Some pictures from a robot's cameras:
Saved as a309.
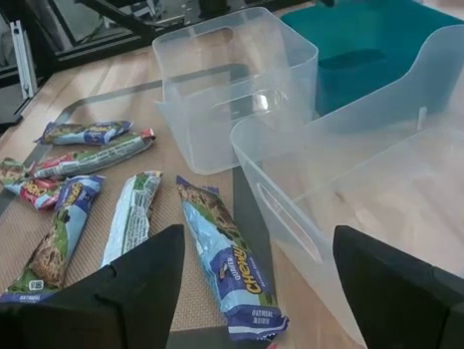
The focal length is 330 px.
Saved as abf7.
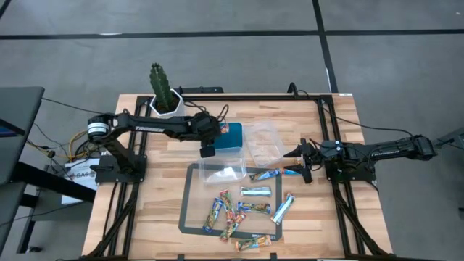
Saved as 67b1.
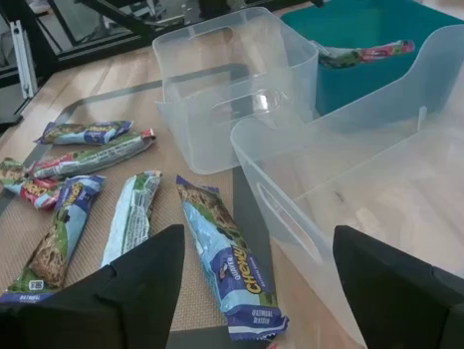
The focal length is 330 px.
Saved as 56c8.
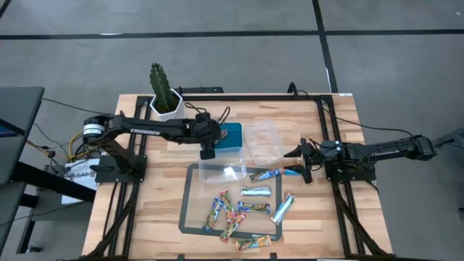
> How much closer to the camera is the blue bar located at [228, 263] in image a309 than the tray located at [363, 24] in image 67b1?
214 millimeters
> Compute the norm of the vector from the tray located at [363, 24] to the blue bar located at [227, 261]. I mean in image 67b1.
roughly 364 millimeters
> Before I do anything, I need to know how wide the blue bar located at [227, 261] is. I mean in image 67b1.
roughly 30 millimeters
